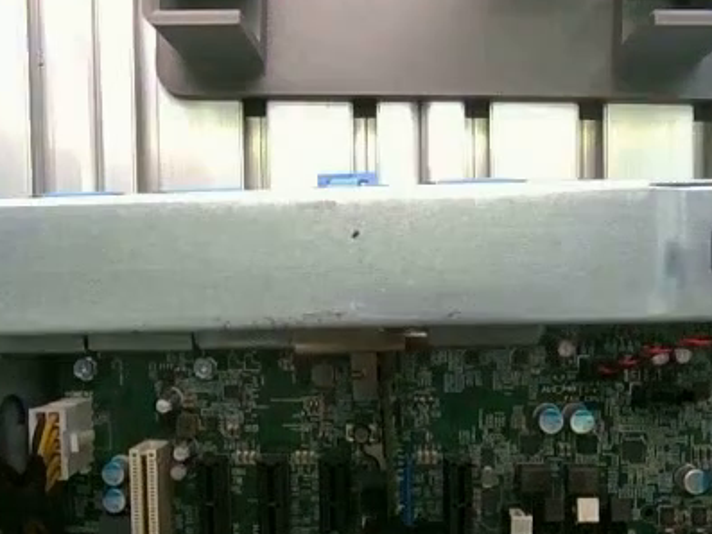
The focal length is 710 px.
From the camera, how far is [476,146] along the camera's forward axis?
10.05 inches

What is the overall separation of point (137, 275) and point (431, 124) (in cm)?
18.4

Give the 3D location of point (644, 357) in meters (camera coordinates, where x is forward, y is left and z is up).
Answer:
(0.221, -0.092, -0.029)

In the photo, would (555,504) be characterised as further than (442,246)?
Yes

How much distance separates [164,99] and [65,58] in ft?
0.130

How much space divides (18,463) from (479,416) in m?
0.149

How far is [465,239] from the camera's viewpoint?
3.28 inches

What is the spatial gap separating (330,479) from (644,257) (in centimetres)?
16.3

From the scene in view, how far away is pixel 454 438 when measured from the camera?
22.9cm

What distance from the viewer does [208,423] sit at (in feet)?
0.768

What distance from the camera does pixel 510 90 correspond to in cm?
25.0

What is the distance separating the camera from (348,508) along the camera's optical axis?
0.229 meters

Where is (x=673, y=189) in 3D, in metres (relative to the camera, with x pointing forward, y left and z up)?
(0.083, -0.037, 0.009)

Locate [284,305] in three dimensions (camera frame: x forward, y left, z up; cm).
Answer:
(8.4, 0.9, -0.5)

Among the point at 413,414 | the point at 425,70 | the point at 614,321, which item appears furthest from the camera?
the point at 425,70

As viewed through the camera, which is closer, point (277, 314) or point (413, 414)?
point (277, 314)

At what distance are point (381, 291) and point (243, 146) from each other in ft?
0.609

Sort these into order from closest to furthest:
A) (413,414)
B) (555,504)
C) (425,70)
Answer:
1. (555,504)
2. (413,414)
3. (425,70)

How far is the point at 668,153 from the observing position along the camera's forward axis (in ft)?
0.814

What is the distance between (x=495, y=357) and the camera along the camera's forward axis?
23.0cm

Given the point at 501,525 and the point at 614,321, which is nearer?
the point at 614,321

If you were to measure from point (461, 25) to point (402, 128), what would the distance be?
40 millimetres

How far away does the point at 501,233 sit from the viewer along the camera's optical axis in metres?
0.083
